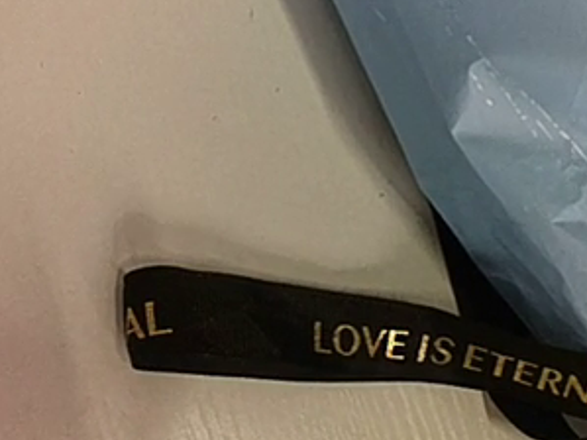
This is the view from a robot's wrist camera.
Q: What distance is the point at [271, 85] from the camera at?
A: The depth is 217 mm.
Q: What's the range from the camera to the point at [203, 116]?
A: The depth is 205 mm.
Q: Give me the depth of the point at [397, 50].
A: I'd say 188 mm.
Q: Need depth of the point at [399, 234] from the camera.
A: About 226 mm from the camera.
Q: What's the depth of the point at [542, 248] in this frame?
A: I'd estimate 183 mm.
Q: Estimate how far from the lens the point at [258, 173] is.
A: Approximately 209 mm.
